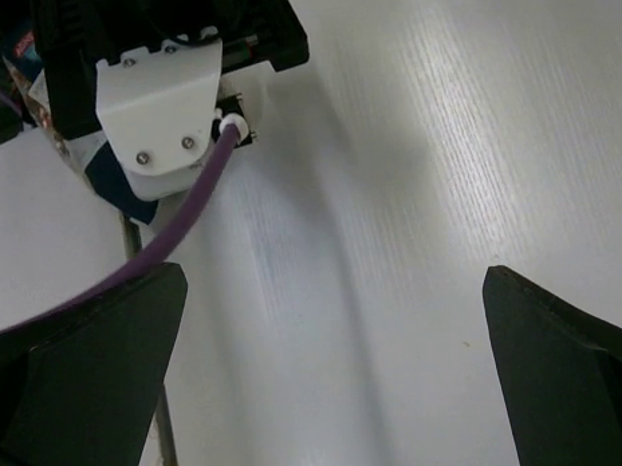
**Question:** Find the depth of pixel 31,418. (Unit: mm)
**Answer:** It's roughly 86 millimeters from the lens.

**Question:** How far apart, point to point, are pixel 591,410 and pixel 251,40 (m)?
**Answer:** Looks like 0.23 meters.

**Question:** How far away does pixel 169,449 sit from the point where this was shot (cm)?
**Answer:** Pixel 169,449 sits about 40 centimeters away.

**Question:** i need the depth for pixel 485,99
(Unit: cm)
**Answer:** The depth is 36 centimeters.

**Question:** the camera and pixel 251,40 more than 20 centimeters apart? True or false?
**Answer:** true

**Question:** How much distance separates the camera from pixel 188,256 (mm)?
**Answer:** Pixel 188,256 sits about 421 millimeters away.

